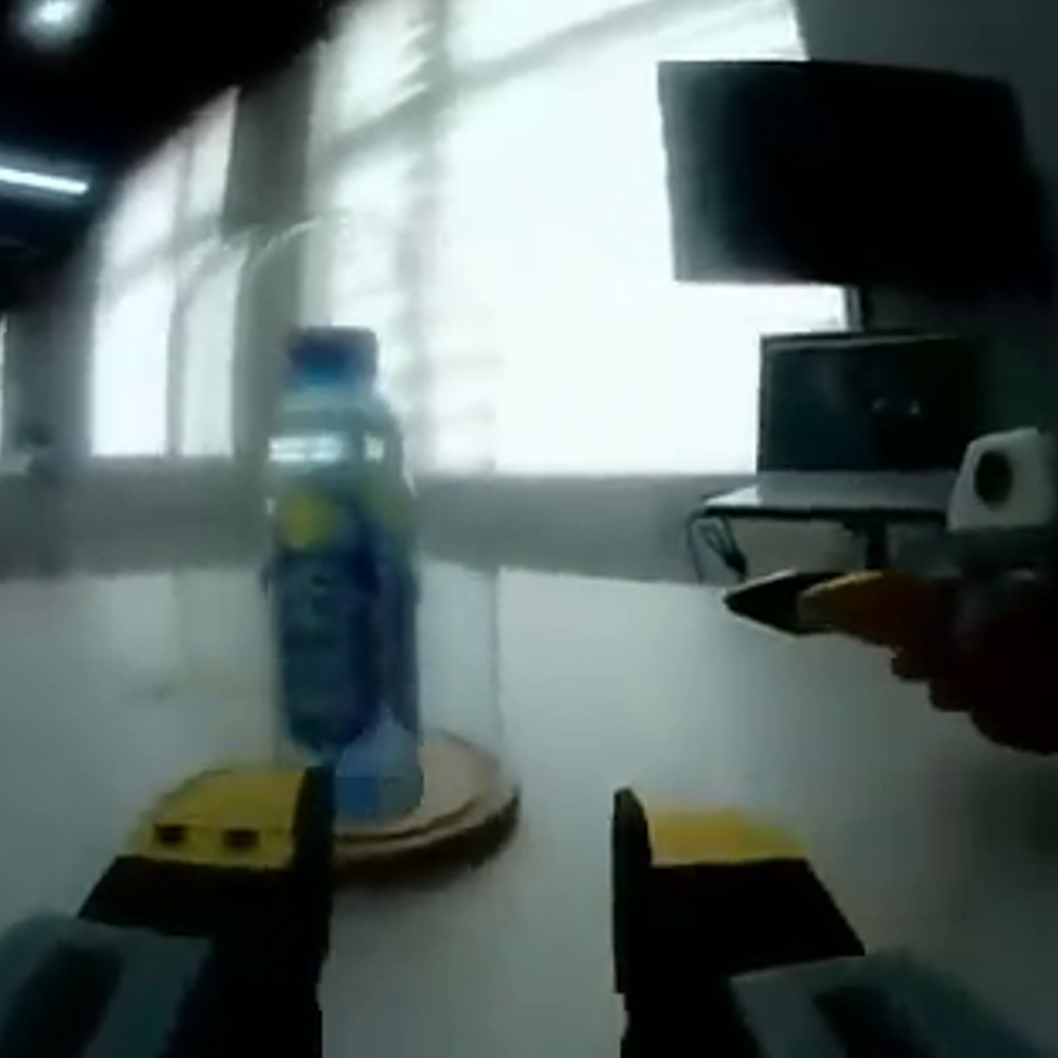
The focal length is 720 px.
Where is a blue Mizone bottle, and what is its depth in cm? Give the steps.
Position in the image: (337, 486)
Opposite edges: (269, 576), (415, 573)
Apparent size = √((415 - 269)² + (576 - 573)²) = 146 px
Physical size ≈ 6.3 cm
Depth = focal length × physical size / apparent size = 720 × 6.3 / 146 = 31.1 cm
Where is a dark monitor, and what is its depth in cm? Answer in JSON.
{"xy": [812, 171], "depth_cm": 96.4}
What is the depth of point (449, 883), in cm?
25.2
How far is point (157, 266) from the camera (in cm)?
334.4
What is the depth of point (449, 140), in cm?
205.0
